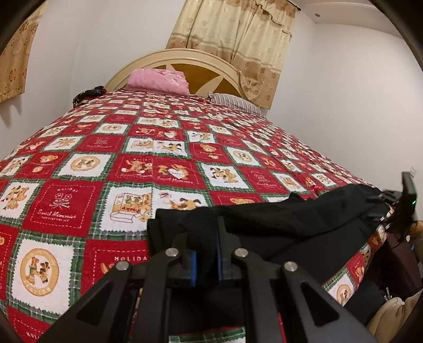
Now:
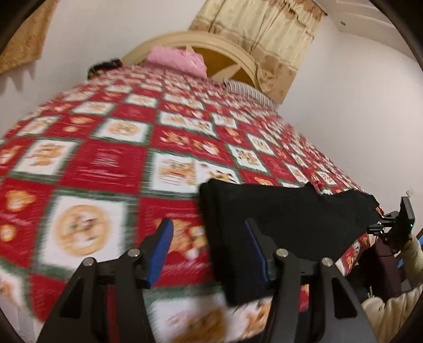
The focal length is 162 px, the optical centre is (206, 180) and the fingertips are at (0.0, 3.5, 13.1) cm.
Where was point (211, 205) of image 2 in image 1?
[159, 244]
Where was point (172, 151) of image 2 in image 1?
[130, 183]
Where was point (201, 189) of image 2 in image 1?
[148, 226]
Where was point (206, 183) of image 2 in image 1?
[154, 219]
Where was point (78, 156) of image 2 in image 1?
[38, 198]
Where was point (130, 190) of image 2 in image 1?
[79, 232]
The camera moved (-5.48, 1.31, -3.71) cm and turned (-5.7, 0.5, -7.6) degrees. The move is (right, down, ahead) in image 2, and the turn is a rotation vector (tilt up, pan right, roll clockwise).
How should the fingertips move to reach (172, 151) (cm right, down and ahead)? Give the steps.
Match in image 1: (130, 183)
Lens distortion: too large to triangulate
Depth by eye ≈ 24.8 cm
Right of the camera = (x − centre x) × depth / focal length = (172 − 206) × 24.8 / 162 = -5.2 cm
Down from the camera = (y − centre y) × depth / focal length = (151 − 180) × 24.8 / 162 = -4.4 cm
From the fingertips = (right, down, depth) − fingertips = (-5.2, -4.4, 24.8) − (0.0, 3.5, 13.1) = (-5.2, -7.9, 11.7) cm
Would closing now pinch that exact spot? no
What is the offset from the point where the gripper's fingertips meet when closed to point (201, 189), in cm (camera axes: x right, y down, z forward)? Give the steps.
Match in image 1: (148, 226)
Lens distortion: small
Without the rotation = (148, 226) rotated by (5.7, -0.5, 7.6) degrees = (143, 201)
Shift in x = 143 − 201 = -58 px
Pixels from centre = 143 − 206 = -63 px
Depth = (focal length × move right − pixels from centre × move ahead) / shift = (162 × (-5.48) − (-63) × (-3.71)) / (-58) = (-887.76 − 233.73) / (-58) = -1121.49 / (-58) = 19.3 cm
Right of the camera = (x − centre x) × depth / focal length = (201 − 206) × 19.3 / 162 = -0.6 cm
Down from the camera = (y − centre y) × depth / focal length = (189 − 180) × 19.3 / 162 = 1.1 cm
From the fingertips = (right, down, depth) − fingertips = (-0.6, 1.1, 19.3) − (0.0, 3.5, 13.1) = (-0.6, -2.4, 6.2) cm
Would closing now pinch that exact spot? no
